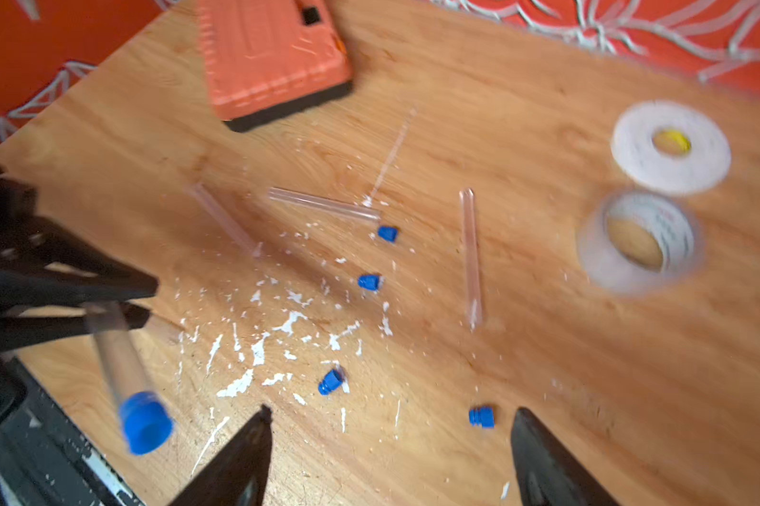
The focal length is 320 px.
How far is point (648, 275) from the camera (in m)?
0.290
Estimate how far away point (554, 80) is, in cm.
45.8
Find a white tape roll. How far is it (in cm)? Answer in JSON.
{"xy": [681, 175], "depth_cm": 36.7}
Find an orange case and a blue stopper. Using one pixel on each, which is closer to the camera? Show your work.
Orange case: pixel (271, 46), depth ≈ 44.9 cm
Blue stopper: pixel (143, 417), depth ≈ 14.5 cm
Comparison: 14.5 < 44.9
Closer: blue stopper
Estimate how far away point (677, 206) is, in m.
0.313
